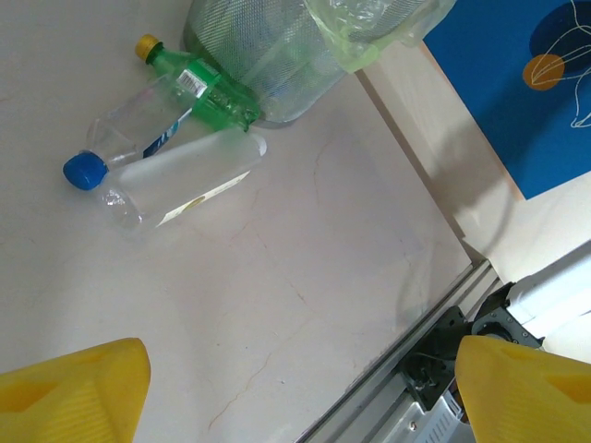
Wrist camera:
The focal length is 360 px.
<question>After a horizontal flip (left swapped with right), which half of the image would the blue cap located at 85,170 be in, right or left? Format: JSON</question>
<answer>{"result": "right"}</answer>
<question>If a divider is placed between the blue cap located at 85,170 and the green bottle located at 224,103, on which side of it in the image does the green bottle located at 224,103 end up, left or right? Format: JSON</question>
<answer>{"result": "right"}</answer>
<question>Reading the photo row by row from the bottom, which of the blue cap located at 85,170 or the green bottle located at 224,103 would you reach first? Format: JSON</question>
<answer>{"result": "the blue cap"}</answer>
